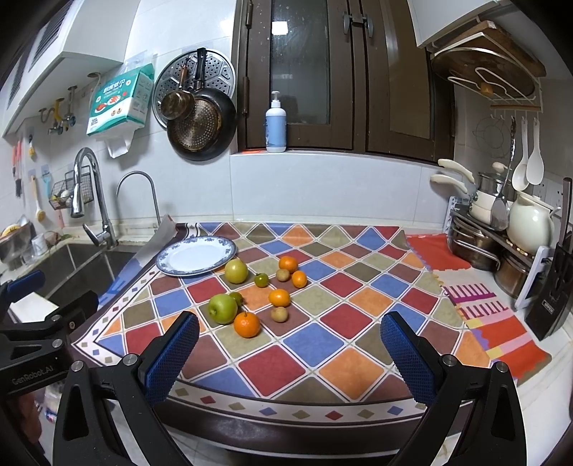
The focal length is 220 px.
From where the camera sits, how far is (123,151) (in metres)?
0.52

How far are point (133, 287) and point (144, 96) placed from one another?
22.60 inches

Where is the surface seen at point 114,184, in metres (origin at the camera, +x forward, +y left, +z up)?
(0.628, 0.680, 0.241)

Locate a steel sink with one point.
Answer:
(75, 262)

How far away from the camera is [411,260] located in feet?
1.74

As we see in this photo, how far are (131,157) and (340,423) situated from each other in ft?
2.94

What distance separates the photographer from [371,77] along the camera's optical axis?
514 millimetres

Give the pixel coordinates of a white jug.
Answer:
(529, 224)

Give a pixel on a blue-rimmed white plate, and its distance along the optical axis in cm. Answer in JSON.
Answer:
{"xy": [196, 255], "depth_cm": 55.0}

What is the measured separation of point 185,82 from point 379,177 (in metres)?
0.66

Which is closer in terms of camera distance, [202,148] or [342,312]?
[342,312]

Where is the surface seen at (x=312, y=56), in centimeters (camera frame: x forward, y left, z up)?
(50.9, -7.1, 60.6)

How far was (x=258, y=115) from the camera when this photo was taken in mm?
596

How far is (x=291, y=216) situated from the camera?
0.67 meters

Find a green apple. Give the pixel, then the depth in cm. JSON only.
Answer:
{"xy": [223, 308], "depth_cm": 32.5}

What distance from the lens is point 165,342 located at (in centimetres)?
7.5

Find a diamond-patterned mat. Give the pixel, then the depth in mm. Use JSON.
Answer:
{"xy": [340, 323], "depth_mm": 346}

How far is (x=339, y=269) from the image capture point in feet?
1.64

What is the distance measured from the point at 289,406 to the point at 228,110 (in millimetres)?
657

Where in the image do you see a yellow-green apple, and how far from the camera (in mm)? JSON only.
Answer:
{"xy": [235, 271], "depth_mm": 431}

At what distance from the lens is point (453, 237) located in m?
0.56

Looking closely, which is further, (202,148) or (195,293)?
(202,148)

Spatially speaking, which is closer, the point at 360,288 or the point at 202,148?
the point at 360,288
